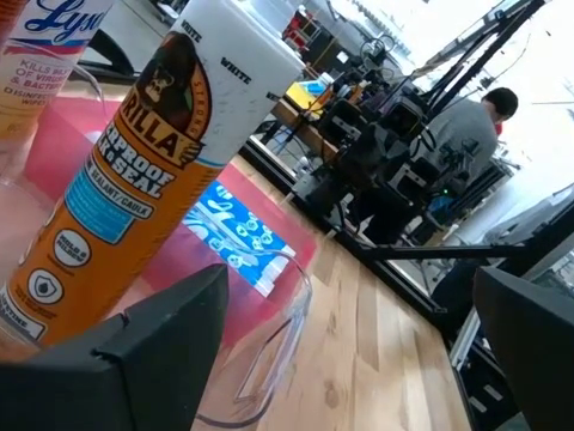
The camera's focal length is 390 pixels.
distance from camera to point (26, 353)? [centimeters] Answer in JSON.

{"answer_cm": 22.1}

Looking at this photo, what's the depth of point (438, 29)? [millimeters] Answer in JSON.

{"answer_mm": 3337}

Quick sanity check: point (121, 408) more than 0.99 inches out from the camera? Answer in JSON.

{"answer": true}

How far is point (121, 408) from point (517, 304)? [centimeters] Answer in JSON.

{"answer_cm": 8.1}

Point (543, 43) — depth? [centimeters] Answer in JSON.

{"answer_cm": 352.5}

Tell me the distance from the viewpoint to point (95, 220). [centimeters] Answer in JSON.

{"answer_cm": 19.3}

